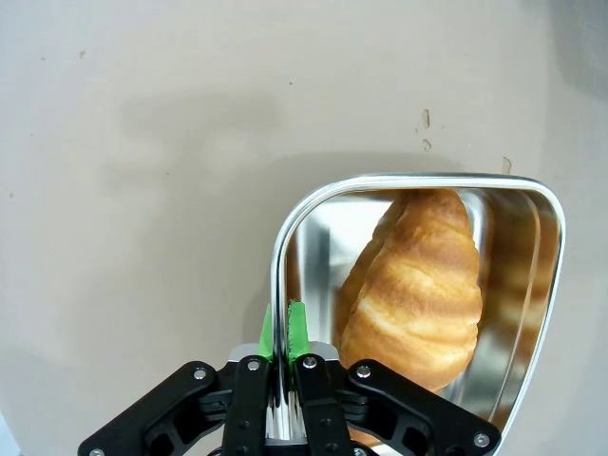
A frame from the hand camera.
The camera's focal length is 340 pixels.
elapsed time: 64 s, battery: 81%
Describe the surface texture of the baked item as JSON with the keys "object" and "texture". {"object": "bread", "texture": "ridged"}
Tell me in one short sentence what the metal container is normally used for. It is normally used for holding or storing food.
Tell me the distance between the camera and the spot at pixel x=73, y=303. About 0.171 m
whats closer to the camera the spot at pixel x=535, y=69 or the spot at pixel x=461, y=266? The spot at pixel x=461, y=266
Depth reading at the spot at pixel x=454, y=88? About 0.164 m
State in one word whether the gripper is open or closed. Closed
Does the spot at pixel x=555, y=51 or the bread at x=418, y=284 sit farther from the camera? The spot at pixel x=555, y=51
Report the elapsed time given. 64 seconds
